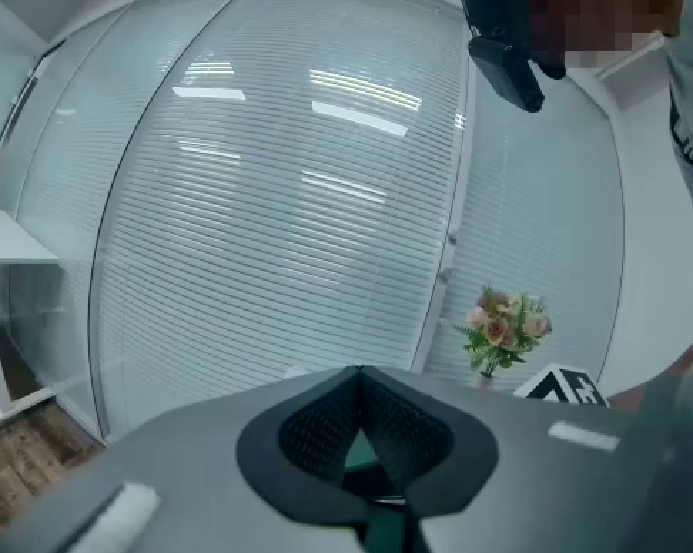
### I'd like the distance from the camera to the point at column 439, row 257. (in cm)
55.3 cm

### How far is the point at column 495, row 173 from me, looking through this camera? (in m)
0.557 m

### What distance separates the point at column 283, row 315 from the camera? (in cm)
55.3 cm

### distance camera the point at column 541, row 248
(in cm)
57.6 cm

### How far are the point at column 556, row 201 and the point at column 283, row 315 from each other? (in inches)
40.6 in

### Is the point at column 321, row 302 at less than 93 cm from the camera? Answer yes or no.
Yes

